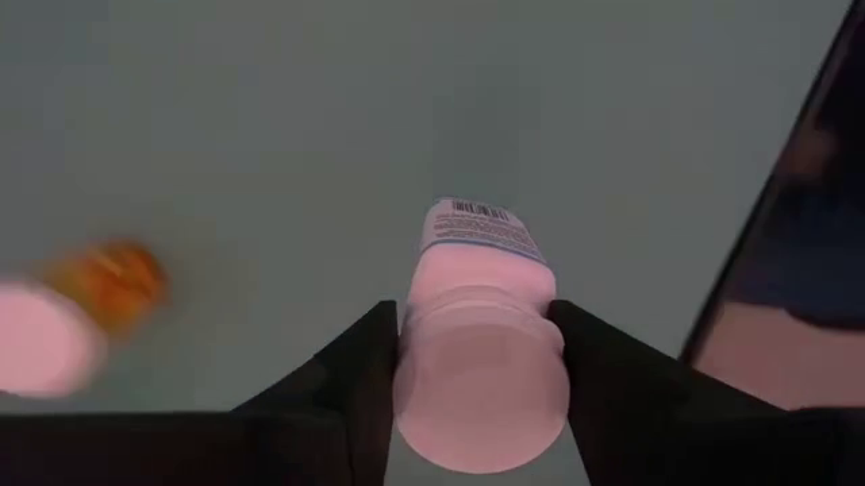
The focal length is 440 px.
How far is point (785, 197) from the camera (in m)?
0.225
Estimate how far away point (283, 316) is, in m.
0.223
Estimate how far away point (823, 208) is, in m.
0.230
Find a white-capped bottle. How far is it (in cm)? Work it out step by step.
Pixel: (481, 354)
Opposite edges: (403, 327), (562, 350)
Span in pixels = sqrt((562 - 403)^2 + (350 - 327)^2) = 161 px
Physical span ≈ 3.4 cm
Depth = focal length * physical span / span in pixels = 440 * 3.4 / 161 = 9.3 cm
